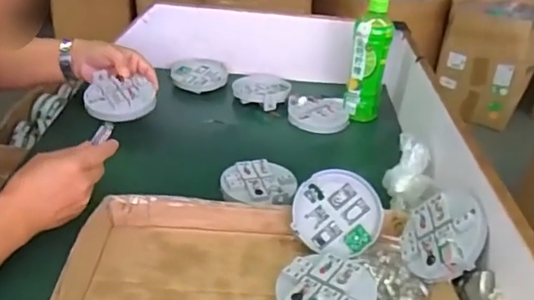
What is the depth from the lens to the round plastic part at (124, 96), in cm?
83.5
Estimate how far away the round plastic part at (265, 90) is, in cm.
101.4
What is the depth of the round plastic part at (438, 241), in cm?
60.1
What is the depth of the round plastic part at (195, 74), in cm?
104.4
